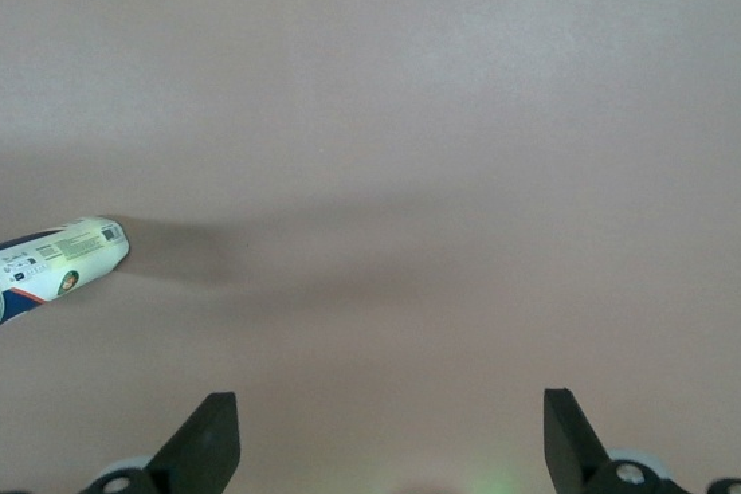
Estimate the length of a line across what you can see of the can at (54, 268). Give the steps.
True span ~ 6.9 cm
Edge pixels: (38, 234), (66, 293)
Span in pixels = sqrt((66 - 38)**2 + (293 - 234)**2) = 65 px
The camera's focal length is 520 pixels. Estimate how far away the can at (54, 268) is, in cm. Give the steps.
Distance from the camera = focal length * true span / span in pixels = 520 * 6.9 / 65 = 55.2 cm
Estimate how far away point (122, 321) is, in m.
0.680
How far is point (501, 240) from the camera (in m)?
0.649
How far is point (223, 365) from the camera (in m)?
0.689
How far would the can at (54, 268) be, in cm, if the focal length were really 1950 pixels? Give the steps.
Distance from the camera = focal length * true span / span in pixels = 1950 * 6.9 / 65 = 207.0 cm
